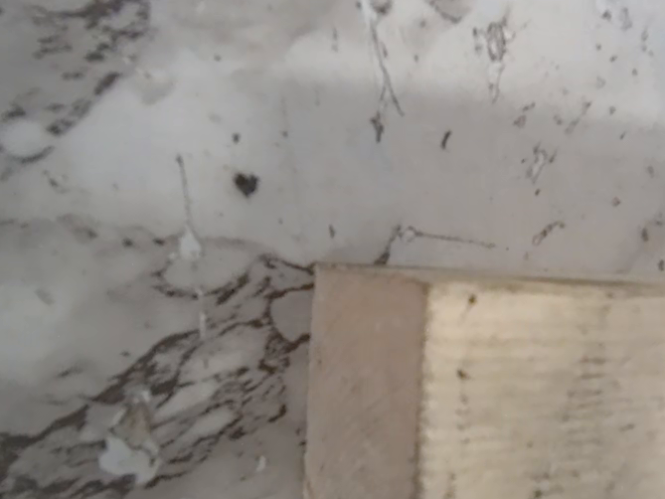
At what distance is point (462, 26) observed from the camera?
10.2 cm

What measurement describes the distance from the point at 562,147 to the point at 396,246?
3.5 centimetres

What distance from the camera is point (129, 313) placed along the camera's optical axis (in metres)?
0.088

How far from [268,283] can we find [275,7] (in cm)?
3.4

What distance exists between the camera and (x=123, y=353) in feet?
0.290

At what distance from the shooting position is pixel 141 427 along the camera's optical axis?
0.090 m

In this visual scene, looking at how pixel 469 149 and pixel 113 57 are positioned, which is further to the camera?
pixel 469 149

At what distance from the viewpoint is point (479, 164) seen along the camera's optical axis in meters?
0.106

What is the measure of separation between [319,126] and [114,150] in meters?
0.027

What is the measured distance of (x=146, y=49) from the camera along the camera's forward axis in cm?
8.6

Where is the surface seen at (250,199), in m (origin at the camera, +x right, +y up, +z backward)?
(-0.010, 0.006, -0.093)

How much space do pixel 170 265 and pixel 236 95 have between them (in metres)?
0.022

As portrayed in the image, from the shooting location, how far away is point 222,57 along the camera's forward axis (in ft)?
0.293

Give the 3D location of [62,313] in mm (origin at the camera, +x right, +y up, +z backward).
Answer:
(-32, -8, -86)

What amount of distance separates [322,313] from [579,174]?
5.3cm

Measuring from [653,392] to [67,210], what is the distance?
7.7 cm

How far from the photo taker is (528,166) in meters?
0.110

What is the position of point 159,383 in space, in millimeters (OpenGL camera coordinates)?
(-22, -17, -90)

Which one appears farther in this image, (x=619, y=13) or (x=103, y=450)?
(x=619, y=13)

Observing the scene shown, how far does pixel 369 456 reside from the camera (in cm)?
7.9
